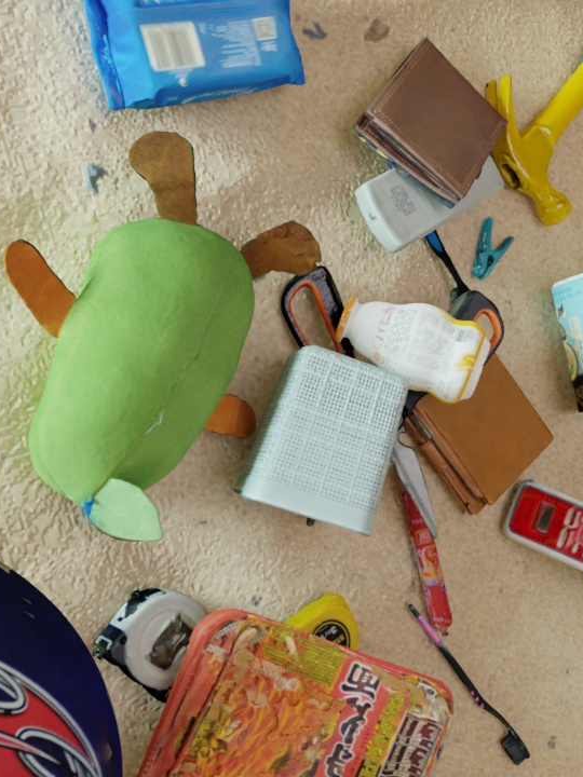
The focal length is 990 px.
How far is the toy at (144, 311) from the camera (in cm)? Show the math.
Edge pixels: (299, 222), (63, 497)
Physical size ~ 23.3 cm
Size in the image = sqrt((299 - 63)**2 + (497 - 222)**2) = 362 px
Depth = focal length * physical size / size in the image = 990 * 23.3 / 362 = 63.7 cm
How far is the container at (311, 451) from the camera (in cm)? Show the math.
Edge pixels: (356, 359), (301, 516)
Physical size ~ 11.6 cm
Size in the image = sqrt((356 - 301)**2 + (516 - 359)**2) = 166 px
Depth = focal length * physical size / size in the image = 990 * 11.6 / 166 = 69.2 cm
